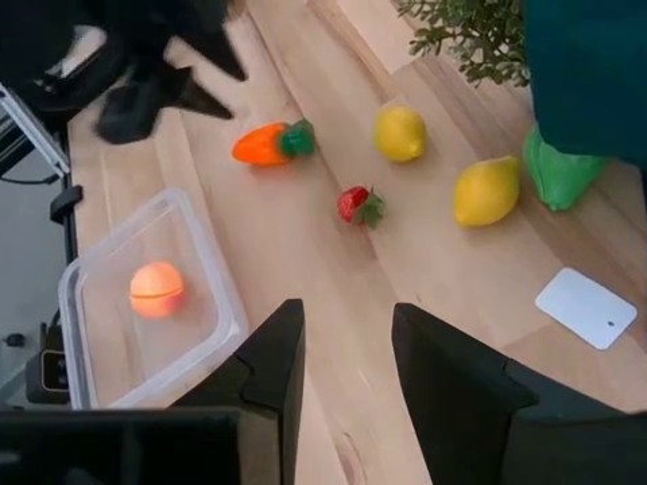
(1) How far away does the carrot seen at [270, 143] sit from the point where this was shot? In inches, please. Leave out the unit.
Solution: 16.5
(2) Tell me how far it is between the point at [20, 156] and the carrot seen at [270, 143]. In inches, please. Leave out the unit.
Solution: 20.1
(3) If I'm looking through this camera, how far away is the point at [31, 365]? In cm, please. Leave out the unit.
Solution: 41.4
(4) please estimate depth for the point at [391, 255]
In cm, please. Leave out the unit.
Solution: 36.1
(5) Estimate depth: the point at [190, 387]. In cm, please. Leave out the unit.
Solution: 38.9
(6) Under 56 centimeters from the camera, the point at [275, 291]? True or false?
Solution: true
